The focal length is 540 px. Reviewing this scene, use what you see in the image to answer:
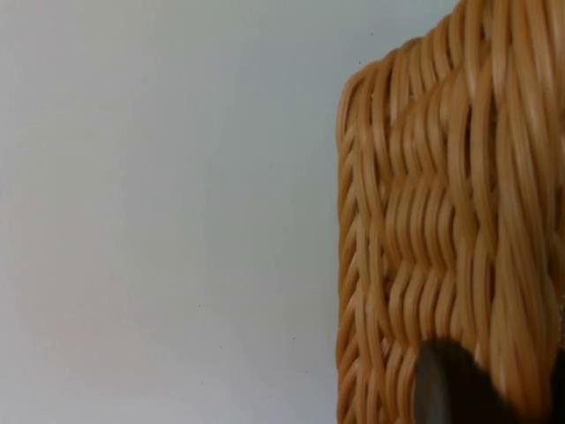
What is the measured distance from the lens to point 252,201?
0.900ft

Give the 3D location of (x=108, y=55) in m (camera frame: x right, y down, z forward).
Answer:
(-0.078, -0.073, 0.239)

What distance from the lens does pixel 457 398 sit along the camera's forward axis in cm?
9.1

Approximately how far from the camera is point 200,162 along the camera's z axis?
260 millimetres

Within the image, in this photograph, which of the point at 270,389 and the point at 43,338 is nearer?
the point at 43,338

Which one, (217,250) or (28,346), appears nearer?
(28,346)

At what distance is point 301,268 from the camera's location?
0.29 m

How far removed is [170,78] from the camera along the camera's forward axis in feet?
0.83

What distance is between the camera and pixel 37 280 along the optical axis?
22.0 centimetres

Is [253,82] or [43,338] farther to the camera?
[253,82]

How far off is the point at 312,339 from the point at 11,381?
0.471 ft

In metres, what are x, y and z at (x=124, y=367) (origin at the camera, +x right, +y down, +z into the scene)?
(-0.070, 0.063, 0.237)

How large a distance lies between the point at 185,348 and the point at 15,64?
14.1 centimetres

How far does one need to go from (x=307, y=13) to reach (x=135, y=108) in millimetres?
114

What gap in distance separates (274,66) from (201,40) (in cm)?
4.1

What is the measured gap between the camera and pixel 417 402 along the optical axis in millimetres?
122

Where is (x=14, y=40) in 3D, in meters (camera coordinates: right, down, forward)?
(-0.109, -0.073, 0.219)

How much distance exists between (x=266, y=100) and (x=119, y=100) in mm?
76

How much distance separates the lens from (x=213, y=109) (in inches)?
10.45

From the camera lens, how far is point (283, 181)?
28.5 centimetres

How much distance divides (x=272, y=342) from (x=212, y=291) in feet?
0.14
